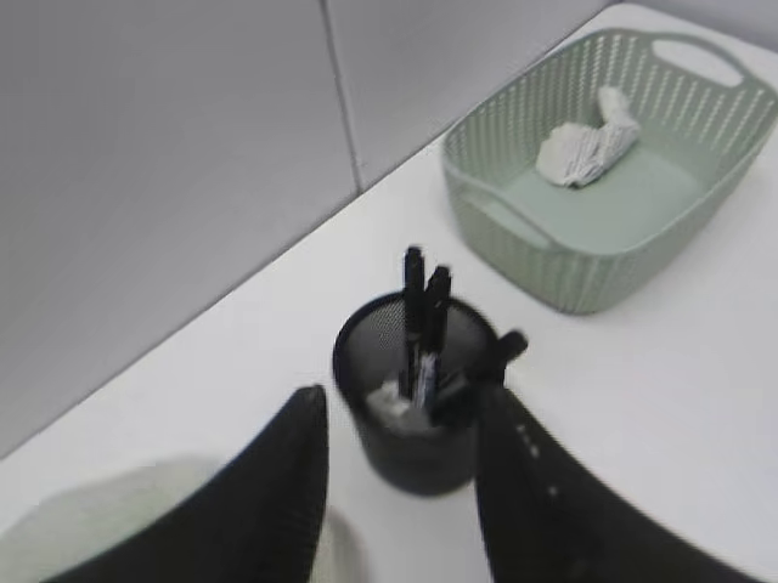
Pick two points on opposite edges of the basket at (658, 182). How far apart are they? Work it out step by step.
Real size ~ 15.3 cm
Edge pixels: (526, 73), (690, 237)
Size in the image = sqrt((690 - 526)**2 + (237 - 73)**2) = 232 px
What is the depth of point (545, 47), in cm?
58.4
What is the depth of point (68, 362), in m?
0.365
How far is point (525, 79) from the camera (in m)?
0.412
